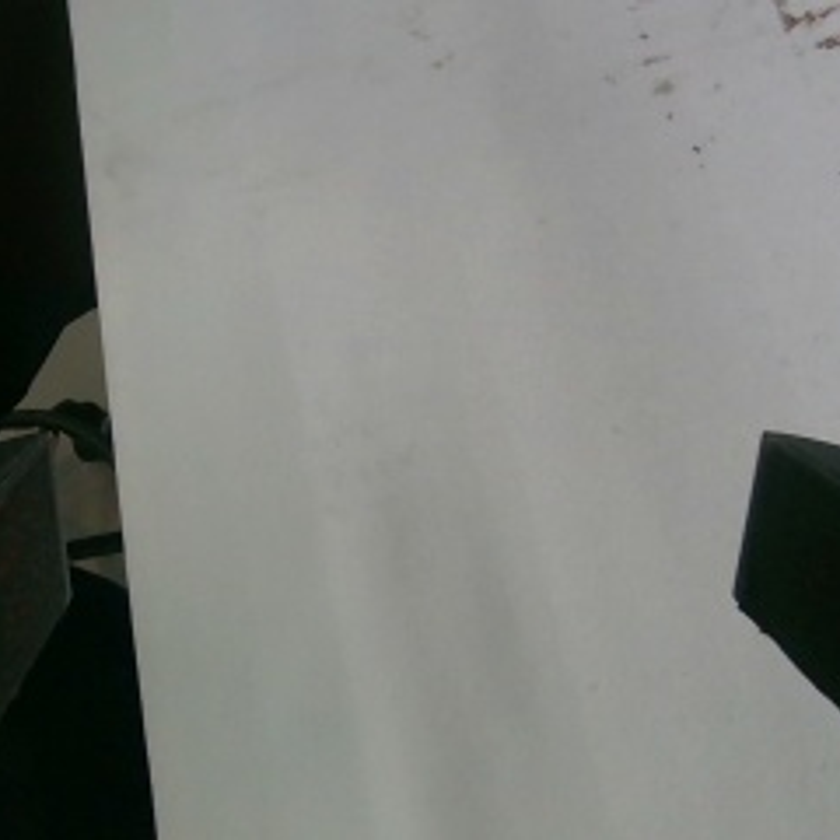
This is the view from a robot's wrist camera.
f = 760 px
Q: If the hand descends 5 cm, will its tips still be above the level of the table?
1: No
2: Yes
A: 2
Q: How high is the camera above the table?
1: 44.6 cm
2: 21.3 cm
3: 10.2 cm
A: 2
